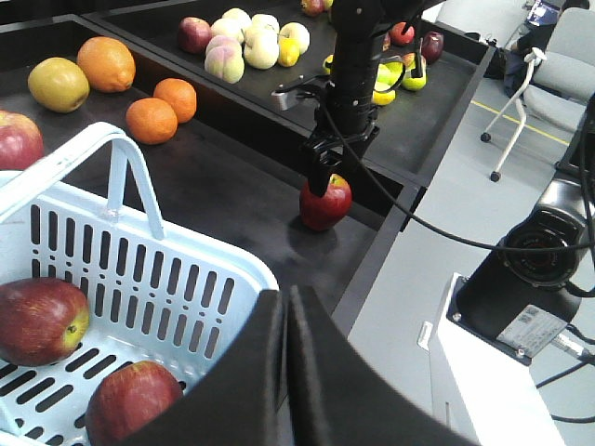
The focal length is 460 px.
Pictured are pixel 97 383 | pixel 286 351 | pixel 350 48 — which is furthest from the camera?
pixel 350 48

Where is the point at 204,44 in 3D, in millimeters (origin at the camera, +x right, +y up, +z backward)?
(-175, 363, -1072)

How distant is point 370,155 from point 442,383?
0.401 metres

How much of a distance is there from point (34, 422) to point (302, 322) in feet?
1.340

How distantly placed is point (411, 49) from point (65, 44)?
110.6 centimetres

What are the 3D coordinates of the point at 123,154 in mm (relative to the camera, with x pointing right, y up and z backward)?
(-119, 36, -352)

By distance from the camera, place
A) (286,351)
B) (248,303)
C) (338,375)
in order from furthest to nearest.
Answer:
(248,303)
(286,351)
(338,375)

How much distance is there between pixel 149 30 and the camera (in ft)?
3.460

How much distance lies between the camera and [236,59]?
0.967 meters

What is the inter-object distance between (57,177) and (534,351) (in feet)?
1.515

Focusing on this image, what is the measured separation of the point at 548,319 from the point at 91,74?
748 mm

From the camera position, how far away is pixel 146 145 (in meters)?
0.747

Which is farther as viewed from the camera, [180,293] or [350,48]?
[350,48]

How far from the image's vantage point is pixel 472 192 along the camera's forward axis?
2.520m

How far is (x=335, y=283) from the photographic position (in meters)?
0.618

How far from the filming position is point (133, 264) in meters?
0.425

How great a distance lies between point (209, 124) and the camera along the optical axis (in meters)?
0.842

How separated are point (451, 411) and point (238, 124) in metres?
0.554

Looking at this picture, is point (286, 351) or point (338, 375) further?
point (286, 351)

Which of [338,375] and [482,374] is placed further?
[482,374]

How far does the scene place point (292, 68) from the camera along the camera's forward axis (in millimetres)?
1176

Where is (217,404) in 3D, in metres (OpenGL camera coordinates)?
(-0.009, -0.030, -0.069)

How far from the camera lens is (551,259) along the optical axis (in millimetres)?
421
